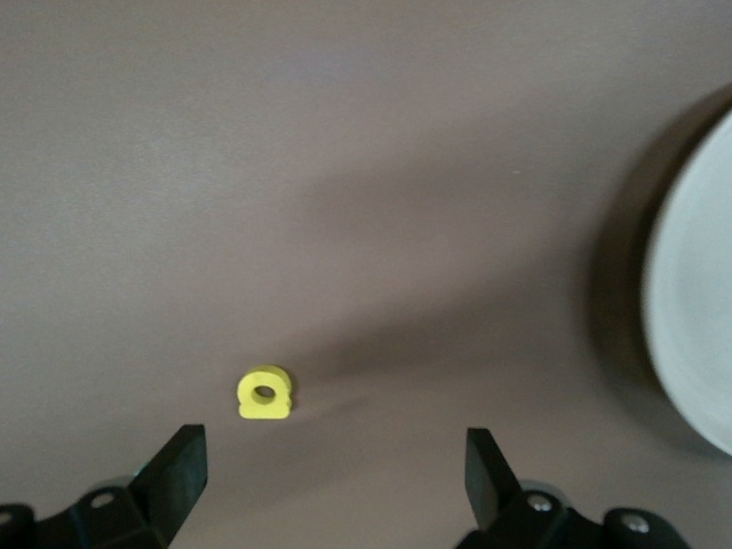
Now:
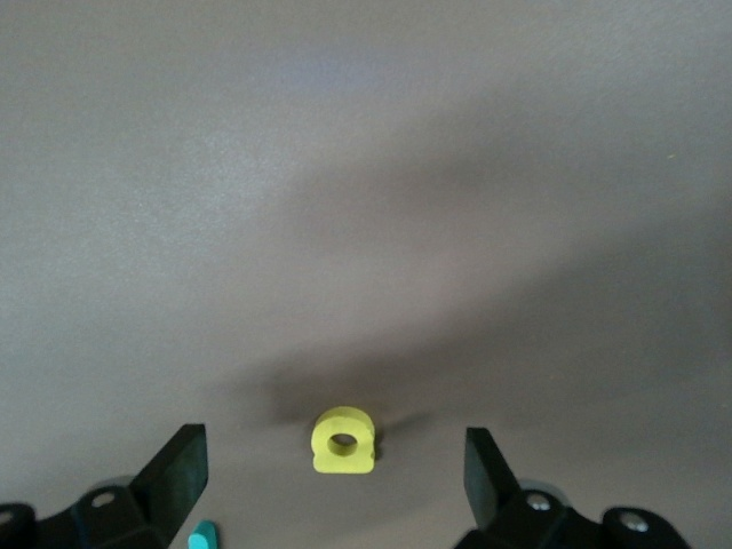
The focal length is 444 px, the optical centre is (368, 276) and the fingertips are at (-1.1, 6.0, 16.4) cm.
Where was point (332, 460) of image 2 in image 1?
[254, 407]
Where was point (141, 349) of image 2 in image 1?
[116, 332]
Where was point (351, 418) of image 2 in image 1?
[271, 373]
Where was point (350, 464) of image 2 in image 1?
[269, 411]
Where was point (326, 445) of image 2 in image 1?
[250, 395]
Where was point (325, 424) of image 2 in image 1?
[250, 378]
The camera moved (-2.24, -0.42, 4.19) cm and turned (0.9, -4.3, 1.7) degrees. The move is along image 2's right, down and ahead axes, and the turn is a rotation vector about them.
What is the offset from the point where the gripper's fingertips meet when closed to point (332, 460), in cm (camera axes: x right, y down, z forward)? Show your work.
Same point in image 1: (254, 407)
Lens distortion: small
With the camera's turn undone = (254, 407) rotated by (-0.9, 4.3, -1.7) degrees = (292, 415)
Disparity in y = 415 - 460 = -45 px
Pixels from centre = 415 - 276 = 139 px
Depth = (focal length * move down - pixels from centre * move ahead) / disparity = (444 * (-0.42) - 139 * 4.19) / (-45) = (-186.48 - 582.41) / (-45) = -768.89 / (-45) = 17.1 cm
Right of the camera = (x - centre x) * depth / focal length = (332 - 368) * 17.1 / 444 = -1.4 cm
Down from the camera = (y - centre y) * depth / focal length = (460 - 276) * 17.1 / 444 = 7.1 cm
From the fingertips = (right, down, depth) - fingertips = (-1.4, 7.1, 17.1) - (-1.1, 6.0, 16.4) = (-0.3, 1.1, 0.7) cm
If I closed now, would that point be between the fingertips? maybe
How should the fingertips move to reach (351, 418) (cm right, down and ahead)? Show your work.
Same point in image 1: (271, 373)
Lens distortion: small
With the camera's turn undone = (271, 373) rotated by (-0.9, 4.3, -1.7) degrees = (308, 381)
Disparity in x = 308 - 351 = -43 px
Pixels from centre = 308 - 368 = -60 px
Depth = (focal length * move right - pixels from centre * move ahead) / disparity = (444 * (-2.24) - (-60) * 4.19) / (-43) = (-994.56 - (-251.4)) / (-43) = -743.16 / (-43) = 17.3 cm
Right of the camera = (x - centre x) * depth / focal length = (351 - 368) * 17.3 / 444 = -0.7 cm
Down from the camera = (y - centre y) * depth / focal length = (418 - 276) * 17.3 / 444 = 5.5 cm
From the fingertips = (right, down, depth) - fingertips = (-0.7, 5.5, 17.3) - (-1.1, 6.0, 16.4) = (0.4, -0.5, 0.9) cm
If I closed now, would that point be between the fingertips? maybe
